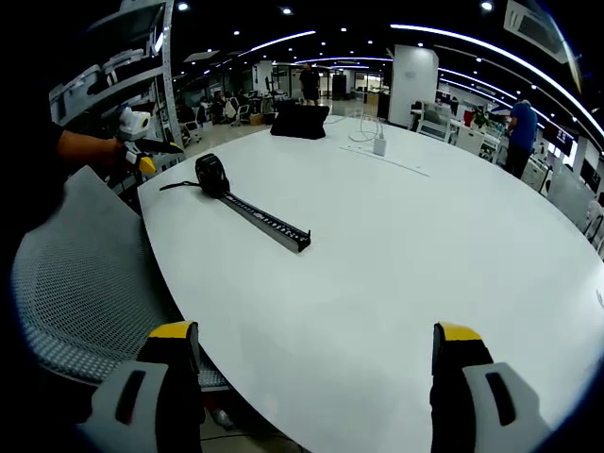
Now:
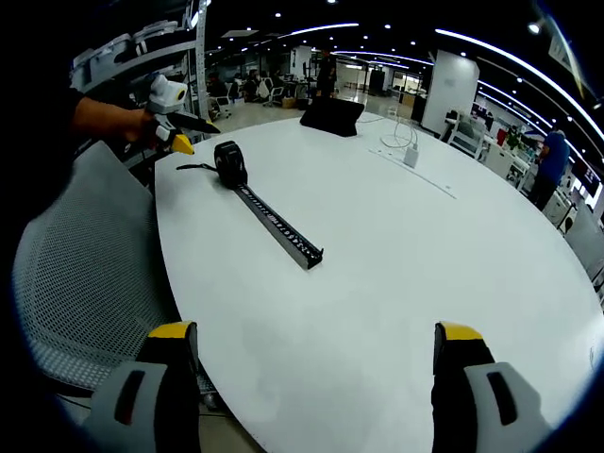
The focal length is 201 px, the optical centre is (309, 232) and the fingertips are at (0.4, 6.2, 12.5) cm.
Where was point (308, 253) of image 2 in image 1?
[296, 237]
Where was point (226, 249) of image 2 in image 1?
[218, 249]
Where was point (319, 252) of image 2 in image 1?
[307, 235]
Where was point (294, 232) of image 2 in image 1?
[281, 223]
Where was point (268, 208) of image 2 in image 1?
[253, 207]
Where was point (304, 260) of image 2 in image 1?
[294, 244]
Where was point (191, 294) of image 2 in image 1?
[190, 295]
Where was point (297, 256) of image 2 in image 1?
[287, 242]
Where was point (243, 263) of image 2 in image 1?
[237, 258]
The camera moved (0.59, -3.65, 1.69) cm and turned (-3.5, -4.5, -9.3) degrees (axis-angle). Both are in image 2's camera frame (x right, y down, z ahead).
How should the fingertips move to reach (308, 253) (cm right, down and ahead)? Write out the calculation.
Same point in image 1: (296, 237)
Lens distortion: small
With the camera's turn undone = (296, 237) rotated by (3.5, 4.5, 9.3) degrees = (312, 224)
Disparity in y = 224 - 253 = -29 px
Pixels from centre = 224 - 232 = -8 px
Depth = (focal length * move down - pixels from centre * move ahead) / disparity = (201 * (-3.65) - (-8) * 1.69) / (-29) = (-733.65 - (-13.52)) / (-29) = -720.13 / (-29) = 24.8 cm
Right of the camera = (x - centre x) * depth / focal length = (308 - 309) * 24.8 / 201 = -0.1 cm
Down from the camera = (y - centre y) * depth / focal length = (253 - 232) * 24.8 / 201 = 2.6 cm
Offset = (right, down, depth) - fingertips = (-0.1, 2.6, 24.8) - (0.4, 6.2, 12.5) = (-0.5, -3.6, 12.3) cm
Between the fingers? no
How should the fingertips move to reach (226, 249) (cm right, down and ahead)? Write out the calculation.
Same point in image 1: (218, 249)
Lens distortion: small
With the camera's turn undone = (218, 249) rotated by (3.5, 4.5, 9.3) degrees = (236, 223)
Disparity in y = 223 - 249 = -26 px
Pixels from centre = 223 - 232 = -9 px
Depth = (focal length * move down - pixels from centre * move ahead) / disparity = (201 * (-3.65) - (-9) * 1.69) / (-26) = (-733.65 - (-15.21)) / (-26) = -718.44 / (-26) = 27.6 cm
Right of the camera: about -12.3 cm
Down from the camera: about 2.6 cm
Offset = (right, down, depth) - fingertips = (-12.3, 2.6, 27.6) - (0.4, 6.2, 12.5) = (-12.7, -3.6, 15.1) cm
Between the fingers? no
